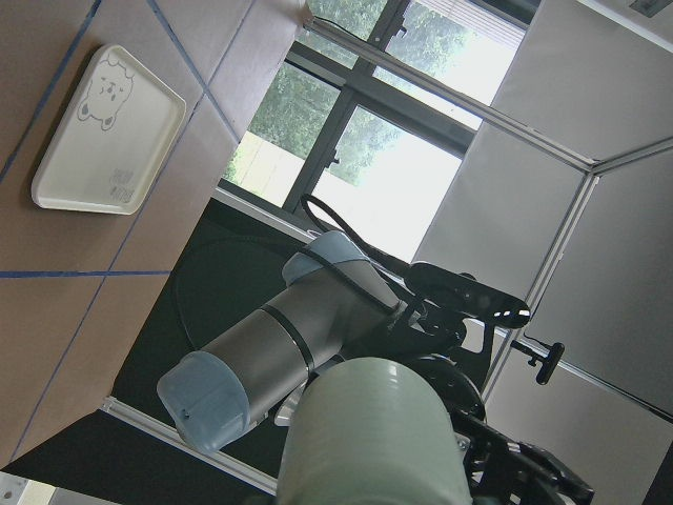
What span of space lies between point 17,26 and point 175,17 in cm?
29.7

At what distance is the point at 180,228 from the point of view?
48.04 inches

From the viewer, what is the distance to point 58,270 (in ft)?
2.444

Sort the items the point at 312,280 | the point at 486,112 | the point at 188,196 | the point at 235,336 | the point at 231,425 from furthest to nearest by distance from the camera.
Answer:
the point at 486,112, the point at 188,196, the point at 312,280, the point at 235,336, the point at 231,425

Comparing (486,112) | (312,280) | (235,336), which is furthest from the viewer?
(486,112)

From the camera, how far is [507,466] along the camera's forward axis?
0.867ft

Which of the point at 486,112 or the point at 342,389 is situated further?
the point at 486,112

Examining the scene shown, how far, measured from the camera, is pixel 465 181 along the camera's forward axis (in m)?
2.492

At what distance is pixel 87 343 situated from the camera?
1.006 meters

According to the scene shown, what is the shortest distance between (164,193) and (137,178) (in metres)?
0.158

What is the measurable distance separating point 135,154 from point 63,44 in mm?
284

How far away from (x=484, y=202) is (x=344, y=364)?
244.0cm

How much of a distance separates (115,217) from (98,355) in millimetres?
416

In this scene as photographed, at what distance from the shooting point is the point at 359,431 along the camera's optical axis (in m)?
0.138

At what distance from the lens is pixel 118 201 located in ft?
2.695

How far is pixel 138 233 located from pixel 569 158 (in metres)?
1.109

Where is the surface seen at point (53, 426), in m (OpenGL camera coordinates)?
(-0.606, -0.366, -1.041)

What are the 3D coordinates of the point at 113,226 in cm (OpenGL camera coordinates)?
(-39.1, 5.0, -85.4)

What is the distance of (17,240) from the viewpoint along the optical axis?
612 millimetres

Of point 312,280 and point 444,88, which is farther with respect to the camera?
point 444,88

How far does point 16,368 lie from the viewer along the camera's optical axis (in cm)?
77.0

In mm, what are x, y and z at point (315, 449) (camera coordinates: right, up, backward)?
(-6, -54, -136)

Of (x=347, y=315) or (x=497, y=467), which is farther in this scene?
(x=347, y=315)
